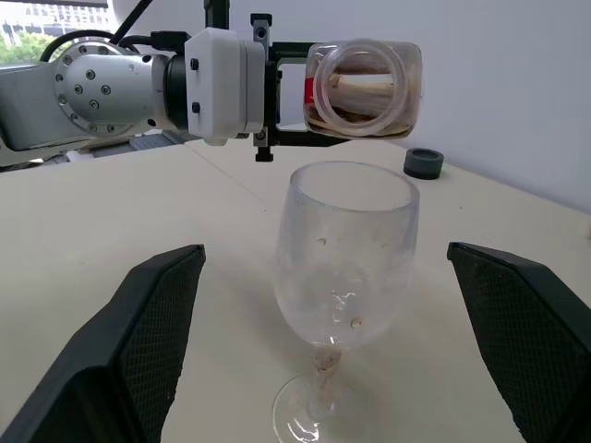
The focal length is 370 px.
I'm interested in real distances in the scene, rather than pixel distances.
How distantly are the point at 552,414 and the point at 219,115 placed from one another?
18.2 centimetres

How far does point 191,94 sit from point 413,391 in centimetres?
25.8

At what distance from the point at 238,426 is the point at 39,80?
0.25 m

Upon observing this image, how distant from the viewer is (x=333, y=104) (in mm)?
180

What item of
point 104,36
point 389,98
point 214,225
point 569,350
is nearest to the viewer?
point 569,350

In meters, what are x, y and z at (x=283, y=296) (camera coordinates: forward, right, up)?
(0.178, -0.003, -0.037)

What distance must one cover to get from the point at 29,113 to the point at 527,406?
272 mm

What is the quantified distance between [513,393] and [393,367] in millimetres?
235

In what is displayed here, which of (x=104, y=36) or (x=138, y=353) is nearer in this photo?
(x=138, y=353)

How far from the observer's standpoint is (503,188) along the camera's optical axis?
0.63m

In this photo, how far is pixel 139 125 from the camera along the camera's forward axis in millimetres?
238

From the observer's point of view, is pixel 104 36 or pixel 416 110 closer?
pixel 416 110

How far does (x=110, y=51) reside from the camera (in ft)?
0.74

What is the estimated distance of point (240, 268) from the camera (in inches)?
15.44

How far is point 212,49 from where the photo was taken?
7.16 inches

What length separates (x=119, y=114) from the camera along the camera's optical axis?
0.23 m

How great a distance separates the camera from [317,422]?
248 millimetres

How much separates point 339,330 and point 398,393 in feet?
0.47

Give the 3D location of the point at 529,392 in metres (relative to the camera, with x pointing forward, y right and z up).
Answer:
(0.069, 0.046, -0.033)

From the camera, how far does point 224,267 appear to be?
392 mm

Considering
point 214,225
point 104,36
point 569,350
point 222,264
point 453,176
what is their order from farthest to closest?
point 453,176, point 214,225, point 222,264, point 104,36, point 569,350

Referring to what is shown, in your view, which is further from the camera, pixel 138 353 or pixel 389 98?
pixel 389 98

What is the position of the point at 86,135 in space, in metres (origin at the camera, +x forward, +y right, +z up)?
(0.236, -0.132, 0.056)
